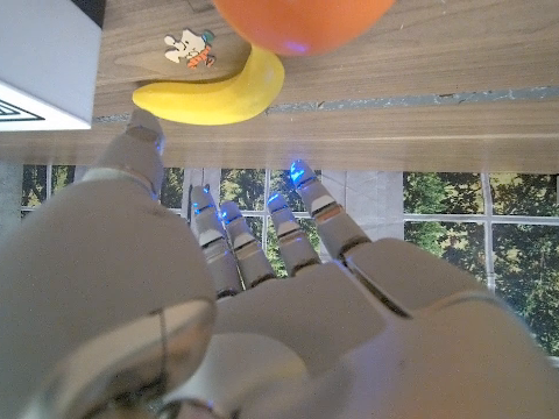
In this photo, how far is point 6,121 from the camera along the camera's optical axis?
152mm

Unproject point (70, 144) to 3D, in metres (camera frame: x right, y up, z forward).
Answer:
(-0.427, 0.121, 0.500)

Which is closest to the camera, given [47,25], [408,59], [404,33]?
[47,25]

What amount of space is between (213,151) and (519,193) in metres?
0.522

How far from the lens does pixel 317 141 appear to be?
38.3cm

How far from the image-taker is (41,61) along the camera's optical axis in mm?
127

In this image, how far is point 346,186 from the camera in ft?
1.733

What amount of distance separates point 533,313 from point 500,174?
0.209 meters

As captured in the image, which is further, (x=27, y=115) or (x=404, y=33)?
(x=404, y=33)

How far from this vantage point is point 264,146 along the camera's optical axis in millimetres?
420

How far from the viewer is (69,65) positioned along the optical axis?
0.141m

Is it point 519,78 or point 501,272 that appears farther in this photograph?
point 501,272

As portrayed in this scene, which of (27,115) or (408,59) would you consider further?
(408,59)

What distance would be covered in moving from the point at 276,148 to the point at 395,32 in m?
0.261

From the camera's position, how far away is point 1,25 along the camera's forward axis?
112mm

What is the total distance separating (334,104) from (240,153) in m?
0.232

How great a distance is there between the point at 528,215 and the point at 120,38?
0.603 metres

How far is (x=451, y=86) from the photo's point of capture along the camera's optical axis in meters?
0.238

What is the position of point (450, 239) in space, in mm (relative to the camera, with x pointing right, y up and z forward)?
(292, -48, 477)

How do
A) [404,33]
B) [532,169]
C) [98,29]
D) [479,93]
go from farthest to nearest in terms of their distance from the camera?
[532,169] → [479,93] → [404,33] → [98,29]

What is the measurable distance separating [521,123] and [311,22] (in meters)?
0.328

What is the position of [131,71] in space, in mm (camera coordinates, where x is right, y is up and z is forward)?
(-140, 119, 237)

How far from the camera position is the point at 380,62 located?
0.689ft
